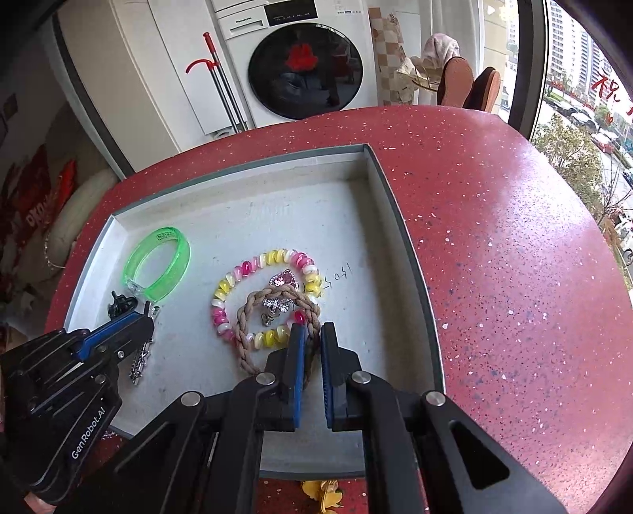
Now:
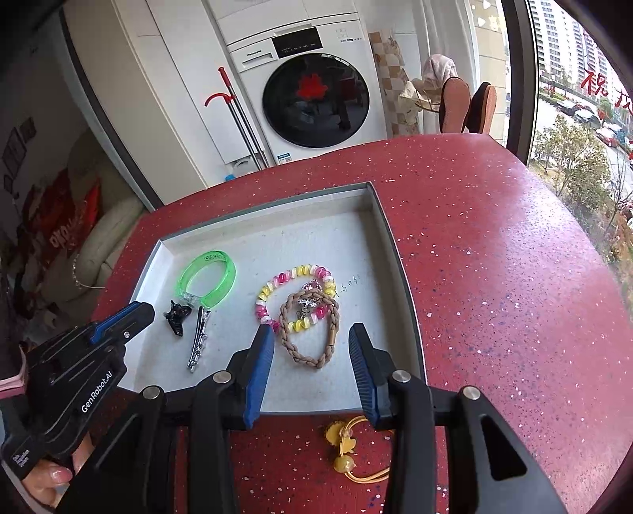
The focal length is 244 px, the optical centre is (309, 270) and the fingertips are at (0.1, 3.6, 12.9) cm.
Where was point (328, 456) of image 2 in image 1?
[305, 508]
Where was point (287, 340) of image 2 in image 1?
[245, 360]
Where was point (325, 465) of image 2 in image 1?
out of view
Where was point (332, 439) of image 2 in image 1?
[310, 492]
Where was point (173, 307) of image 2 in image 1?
[116, 299]
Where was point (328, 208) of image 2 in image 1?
[312, 175]
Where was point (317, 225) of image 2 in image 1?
[297, 195]
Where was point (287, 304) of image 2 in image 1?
[246, 307]
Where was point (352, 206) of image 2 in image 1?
[342, 174]
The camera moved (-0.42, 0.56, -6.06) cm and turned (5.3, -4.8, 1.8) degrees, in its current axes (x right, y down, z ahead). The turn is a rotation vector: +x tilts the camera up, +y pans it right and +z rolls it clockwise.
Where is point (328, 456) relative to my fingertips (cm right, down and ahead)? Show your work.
In image 1: (305, 508)
Lens distortion: too large to triangulate
Depth by eye: about 13.1 cm
Right of the camera: about 1.3 cm
Down from the camera: about 12.8 cm
Offset = (right, down, depth) - fingertips = (1.3, 12.8, 13.1) - (0.1, 3.6, 12.9) = (1.2, 9.2, 0.2) cm
Between the fingers? no
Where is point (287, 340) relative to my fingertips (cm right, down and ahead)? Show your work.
In image 1: (245, 360)
Lens distortion: small
Corrected for the turn = (245, 360) rotated by (-5.3, 4.8, -1.8) degrees = (268, 386)
Shift in y = 386 - 340 = 46 px
Pixels from centre = 386 - 270 = 116 px
Depth = (focal length * move down - pixels from centre * move ahead) / shift = (244 * 0.56 - 116 * (-6.06)) / 46 = (136.64 - (-702.96)) / 46 = 839.6 / 46 = 18.3 cm
Right of the camera: about -1.7 cm
Down from the camera: about 5.5 cm
Offset = (right, down, depth) - fingertips = (-1.7, 5.5, 18.3) - (0.1, 3.6, 12.9) = (-1.8, 1.9, 5.4) cm
Between the fingers? no
